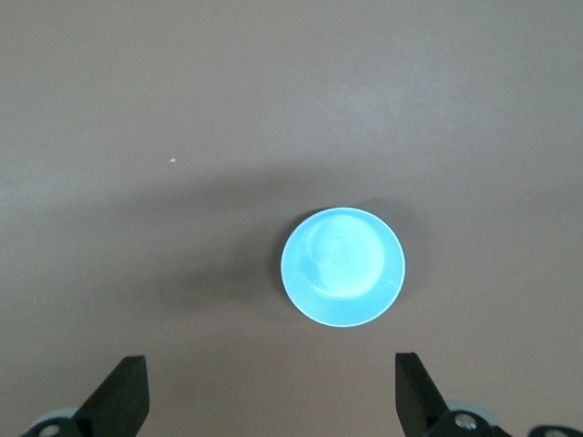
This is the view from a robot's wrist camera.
Find a blue bowl and give the pixel.
<343, 265>
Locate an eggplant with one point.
no eggplant in this image
